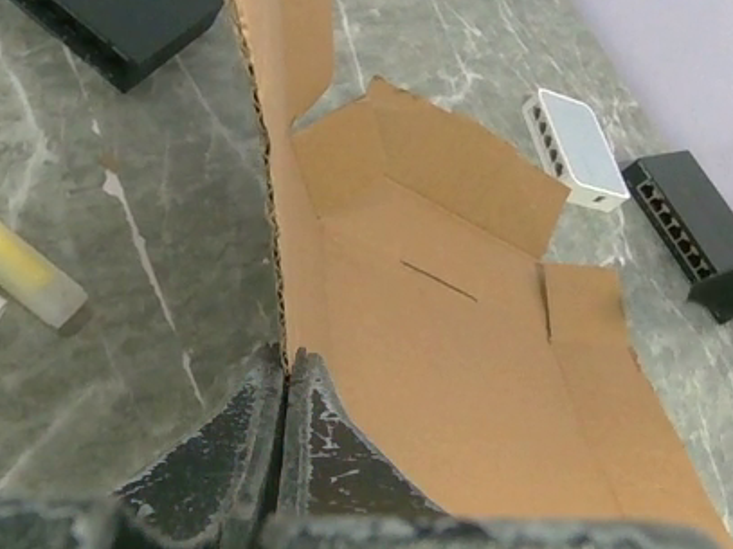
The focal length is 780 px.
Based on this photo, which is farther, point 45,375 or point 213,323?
point 213,323

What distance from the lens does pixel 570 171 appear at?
0.627m

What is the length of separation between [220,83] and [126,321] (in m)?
0.188

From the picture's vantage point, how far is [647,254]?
0.668 metres

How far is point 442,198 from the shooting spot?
0.540 meters

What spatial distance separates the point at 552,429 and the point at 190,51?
0.326 m

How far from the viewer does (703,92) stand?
831mm

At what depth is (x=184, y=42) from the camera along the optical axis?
47.1 centimetres

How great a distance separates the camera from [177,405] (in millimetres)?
358

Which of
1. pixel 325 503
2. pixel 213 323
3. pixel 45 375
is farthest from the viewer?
pixel 213 323

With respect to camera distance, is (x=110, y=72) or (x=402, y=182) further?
(x=402, y=182)

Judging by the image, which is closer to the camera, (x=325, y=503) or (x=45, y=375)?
(x=325, y=503)

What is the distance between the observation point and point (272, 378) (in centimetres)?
12.3

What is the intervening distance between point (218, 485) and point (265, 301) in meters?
0.338

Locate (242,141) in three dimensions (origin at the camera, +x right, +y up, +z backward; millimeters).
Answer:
(-76, 81, -470)

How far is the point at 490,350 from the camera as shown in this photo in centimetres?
48.9

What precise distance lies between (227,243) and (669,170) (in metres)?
0.466

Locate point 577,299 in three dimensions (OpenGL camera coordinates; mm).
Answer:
(148, -18, -559)

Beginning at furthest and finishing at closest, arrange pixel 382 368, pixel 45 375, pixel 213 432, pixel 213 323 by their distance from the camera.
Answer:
pixel 382 368
pixel 213 323
pixel 45 375
pixel 213 432

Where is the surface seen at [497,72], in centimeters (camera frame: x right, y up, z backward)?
(11.5, 17.8, -69.1)

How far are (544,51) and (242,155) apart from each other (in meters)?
0.416

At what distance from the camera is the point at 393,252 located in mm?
490

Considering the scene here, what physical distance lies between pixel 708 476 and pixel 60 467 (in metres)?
0.445
